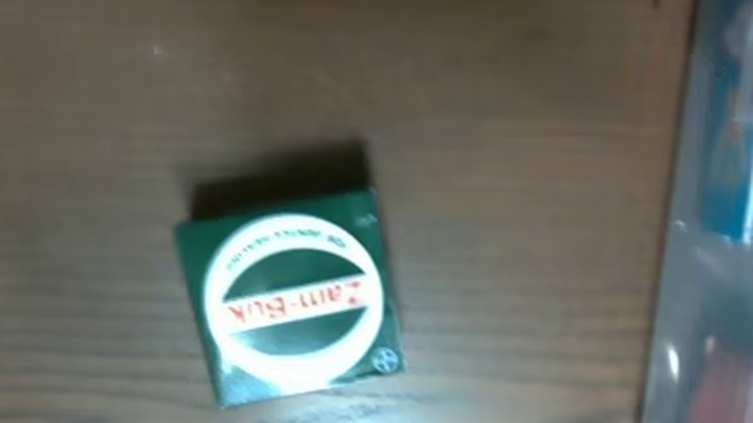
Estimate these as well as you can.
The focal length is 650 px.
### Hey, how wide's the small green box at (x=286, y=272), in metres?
0.060 metres

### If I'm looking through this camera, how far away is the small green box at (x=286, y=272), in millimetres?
198 millimetres

